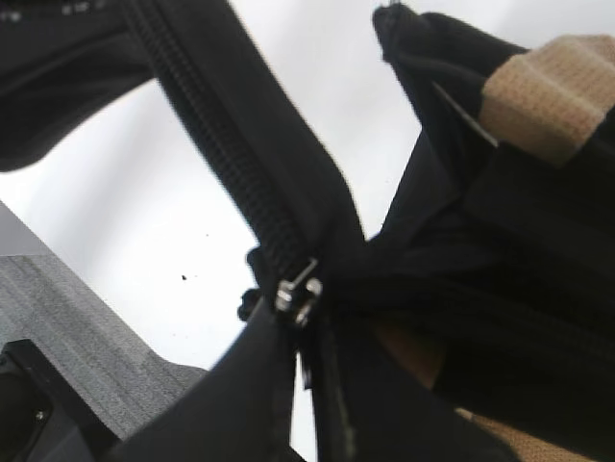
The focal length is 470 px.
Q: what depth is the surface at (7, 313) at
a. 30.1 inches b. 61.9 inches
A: b. 61.9 inches
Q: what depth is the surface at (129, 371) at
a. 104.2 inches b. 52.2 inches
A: b. 52.2 inches
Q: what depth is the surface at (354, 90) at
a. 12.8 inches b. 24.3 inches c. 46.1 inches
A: a. 12.8 inches
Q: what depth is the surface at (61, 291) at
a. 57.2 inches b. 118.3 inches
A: a. 57.2 inches
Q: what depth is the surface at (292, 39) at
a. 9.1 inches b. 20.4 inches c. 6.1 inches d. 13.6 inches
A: d. 13.6 inches
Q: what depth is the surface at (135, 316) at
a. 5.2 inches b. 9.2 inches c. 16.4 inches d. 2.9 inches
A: c. 16.4 inches
